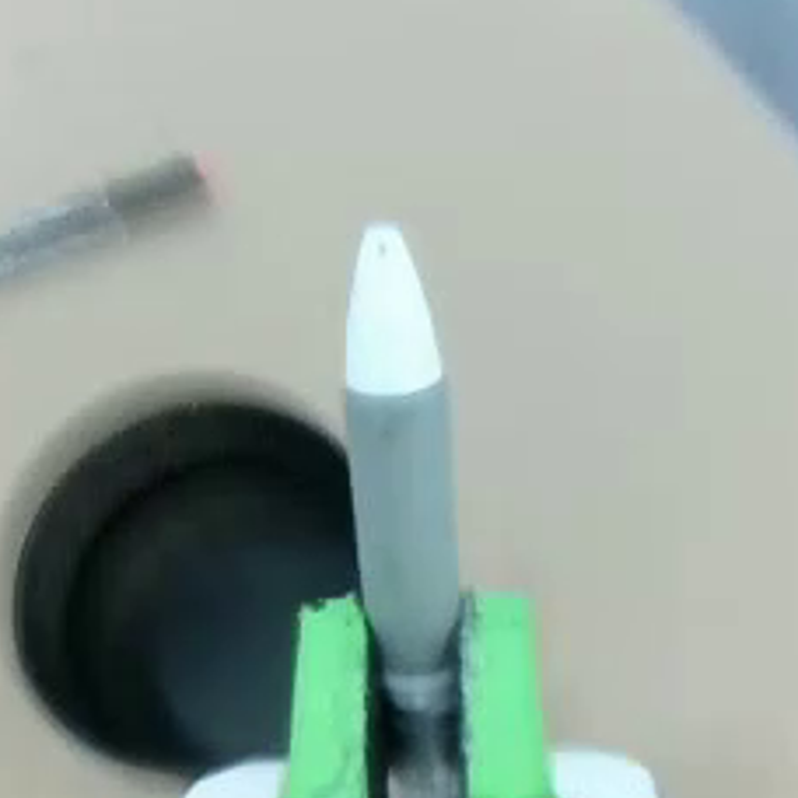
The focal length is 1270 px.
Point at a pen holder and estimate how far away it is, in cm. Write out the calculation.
Location: (166, 575)
Edge pixels: (100, 751), (263, 402)
Span in the image = sqrt((263 - 100)^2 + (751 - 402)^2) = 385 px
Real span ≈ 8.1 cm
Distance from the camera = focal length * real span / span in the image = 1270 * 8.1 / 385 = 26.7 cm
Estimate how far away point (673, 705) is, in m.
0.330
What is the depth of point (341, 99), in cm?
40.8
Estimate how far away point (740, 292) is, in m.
0.372
